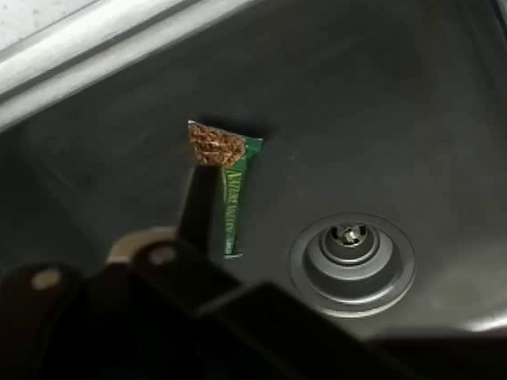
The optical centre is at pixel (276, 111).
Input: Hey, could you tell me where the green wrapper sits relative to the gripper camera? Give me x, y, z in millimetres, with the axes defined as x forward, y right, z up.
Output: (519, -41, -30)
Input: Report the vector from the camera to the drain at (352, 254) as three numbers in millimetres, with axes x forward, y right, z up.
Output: (598, 69, -131)
